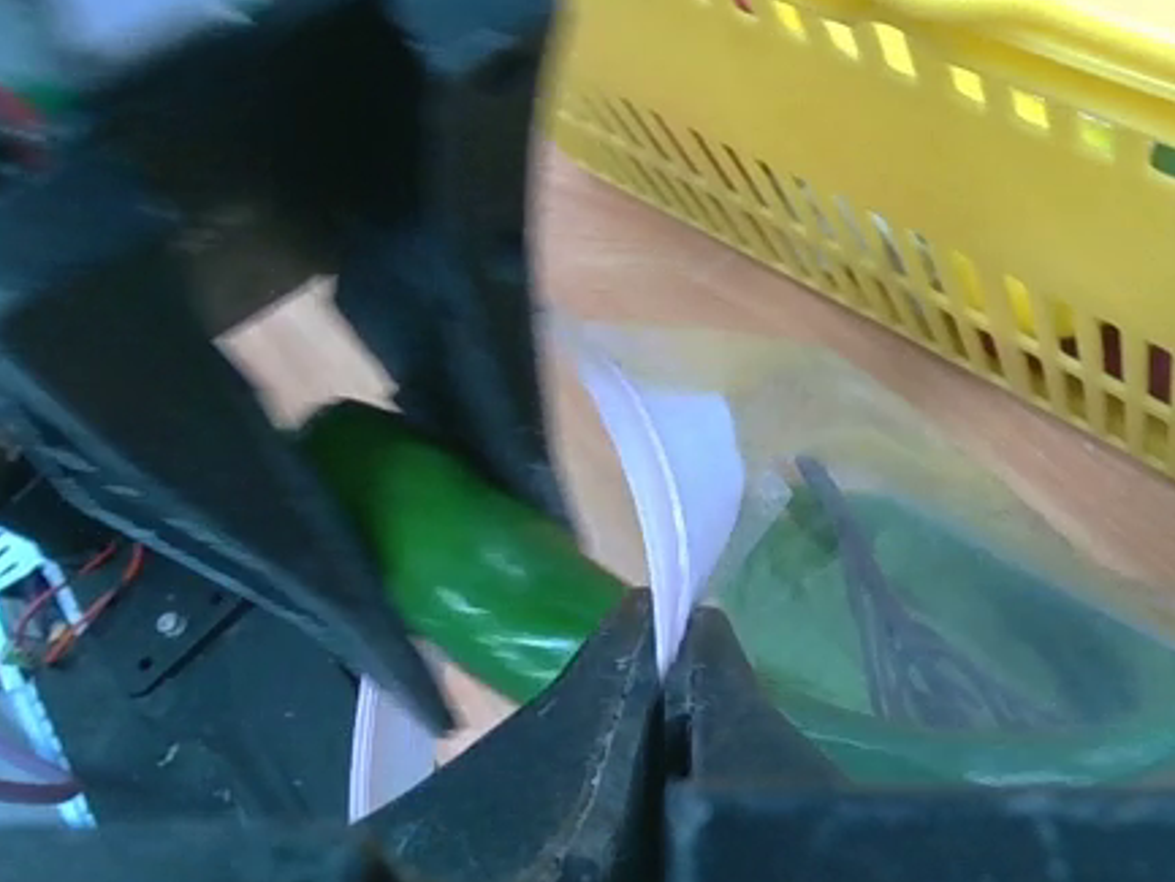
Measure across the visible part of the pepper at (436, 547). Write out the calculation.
True size: about 2.4 cm
Edges: (395, 604), (485, 481)
Apparent size = sqrt((485 - 395)^2 + (604 - 481)^2) = 152 px
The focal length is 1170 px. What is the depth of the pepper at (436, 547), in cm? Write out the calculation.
Distance from the camera = focal length * true size / apparent size = 1170 * 2.4 / 152 = 18.5 cm
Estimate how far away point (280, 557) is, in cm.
16.4
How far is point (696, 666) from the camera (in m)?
0.12
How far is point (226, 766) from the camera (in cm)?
45.8
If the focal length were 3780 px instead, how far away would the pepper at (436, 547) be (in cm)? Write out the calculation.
Distance from the camera = focal length * true size / apparent size = 3780 * 2.4 / 152 = 59.7 cm
